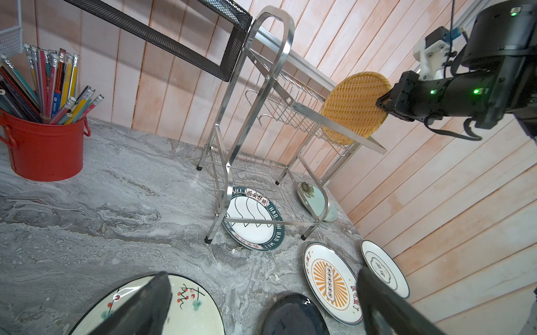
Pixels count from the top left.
The vertical component of the dish rack located at (291, 102)'s offset from the gripper axis, in the wrist image, is 0.051 m up.
Looking down the gripper's axis, the fingertips are behind the red pencil cup by 0.232 m.
Projected onto the approach axis, the distance from the fingertips to the dish rack located at (291, 102) comes to 0.218 m.
Measured against the claw, the red pencil cup lies left.
From the hand's current position, the dish rack located at (291, 102) is to the right.
